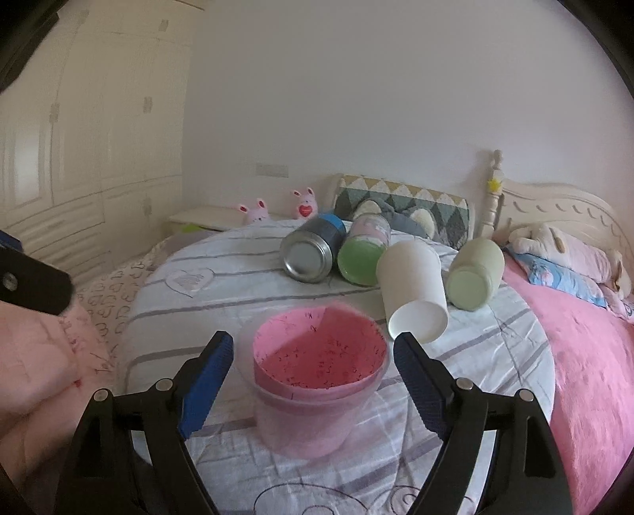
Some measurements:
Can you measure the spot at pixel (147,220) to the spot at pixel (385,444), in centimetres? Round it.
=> It comes to 210 cm.
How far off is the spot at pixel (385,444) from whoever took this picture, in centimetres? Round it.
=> 11 cm or so.
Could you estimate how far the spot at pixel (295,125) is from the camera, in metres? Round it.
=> Its depth is about 1.31 m.
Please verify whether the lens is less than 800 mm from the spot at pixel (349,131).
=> no
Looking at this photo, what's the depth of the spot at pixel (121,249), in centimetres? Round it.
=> 145 cm.
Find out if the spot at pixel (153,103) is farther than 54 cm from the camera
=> yes
